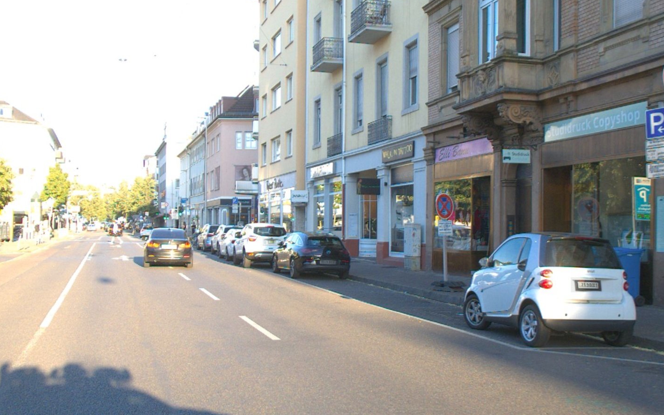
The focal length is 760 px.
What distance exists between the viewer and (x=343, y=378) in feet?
25.8

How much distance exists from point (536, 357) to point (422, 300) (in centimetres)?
813

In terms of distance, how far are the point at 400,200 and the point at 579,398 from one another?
21933 millimetres

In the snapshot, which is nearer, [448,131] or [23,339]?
[23,339]

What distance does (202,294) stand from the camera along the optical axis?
56.9 feet

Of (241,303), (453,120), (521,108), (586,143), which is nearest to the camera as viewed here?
(241,303)

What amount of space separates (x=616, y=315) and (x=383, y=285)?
11.2 m

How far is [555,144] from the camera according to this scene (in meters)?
17.6

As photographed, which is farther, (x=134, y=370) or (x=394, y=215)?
(x=394, y=215)

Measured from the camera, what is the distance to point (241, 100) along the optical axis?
7331 cm

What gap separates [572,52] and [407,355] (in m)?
10.2

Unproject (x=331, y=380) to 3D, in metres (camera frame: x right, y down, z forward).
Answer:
(-0.01, 1.70, 7.79)

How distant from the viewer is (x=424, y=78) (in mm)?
25381

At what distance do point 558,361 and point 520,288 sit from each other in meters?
1.93

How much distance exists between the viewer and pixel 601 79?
1589 centimetres

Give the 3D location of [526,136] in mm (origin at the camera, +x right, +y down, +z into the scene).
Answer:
(4886, -1719, 19097)

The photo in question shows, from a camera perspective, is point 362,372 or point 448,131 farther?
point 448,131

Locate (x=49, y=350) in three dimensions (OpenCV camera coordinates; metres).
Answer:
(-3.58, 1.72, 9.53)

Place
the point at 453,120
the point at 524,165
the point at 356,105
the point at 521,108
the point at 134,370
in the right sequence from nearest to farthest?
the point at 134,370, the point at 521,108, the point at 524,165, the point at 453,120, the point at 356,105

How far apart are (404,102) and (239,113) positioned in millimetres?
45931

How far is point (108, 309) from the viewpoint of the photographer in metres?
13.9

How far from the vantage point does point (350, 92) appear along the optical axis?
3315 centimetres

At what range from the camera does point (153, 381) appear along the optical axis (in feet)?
24.7
